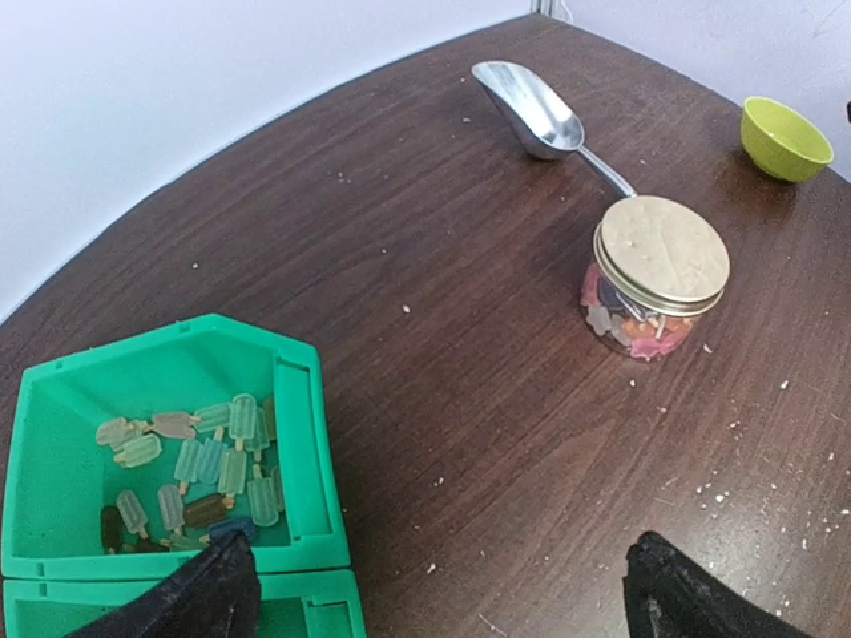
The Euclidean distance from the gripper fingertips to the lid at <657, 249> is 208 millimetres.
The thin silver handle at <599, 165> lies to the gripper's right.
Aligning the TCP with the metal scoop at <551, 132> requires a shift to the right.
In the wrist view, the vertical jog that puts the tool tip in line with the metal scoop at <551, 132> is 98 millimetres up.
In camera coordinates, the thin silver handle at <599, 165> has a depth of 331 millimetres.
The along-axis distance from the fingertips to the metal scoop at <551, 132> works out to 313 millimetres.
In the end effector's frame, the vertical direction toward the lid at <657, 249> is up.
